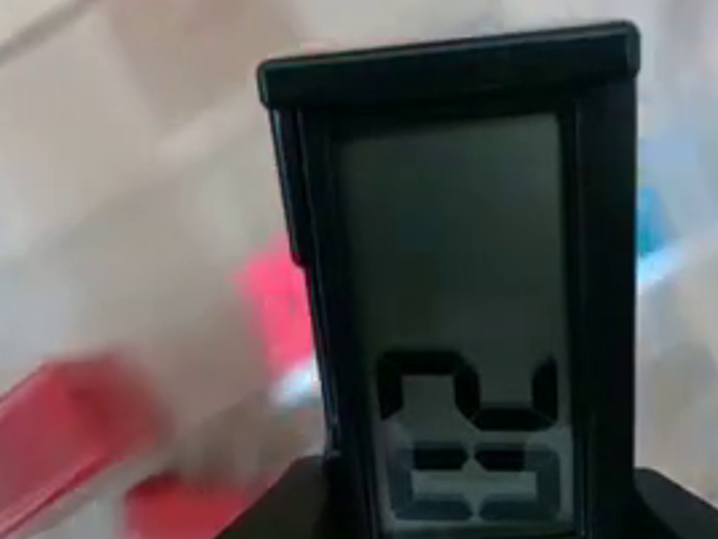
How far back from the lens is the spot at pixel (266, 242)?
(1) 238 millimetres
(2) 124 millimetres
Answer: (1) 238 millimetres
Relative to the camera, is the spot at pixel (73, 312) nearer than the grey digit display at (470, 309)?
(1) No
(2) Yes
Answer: (1) No
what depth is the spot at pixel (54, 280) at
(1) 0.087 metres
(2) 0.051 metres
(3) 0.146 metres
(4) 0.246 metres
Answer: (4) 0.246 metres
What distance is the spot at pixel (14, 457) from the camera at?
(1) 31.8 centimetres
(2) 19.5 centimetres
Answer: (2) 19.5 centimetres
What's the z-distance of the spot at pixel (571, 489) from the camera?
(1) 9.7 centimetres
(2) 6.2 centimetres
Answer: (1) 9.7 centimetres
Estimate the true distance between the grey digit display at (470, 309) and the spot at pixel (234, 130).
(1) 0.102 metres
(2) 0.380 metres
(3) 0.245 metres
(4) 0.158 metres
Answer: (4) 0.158 metres
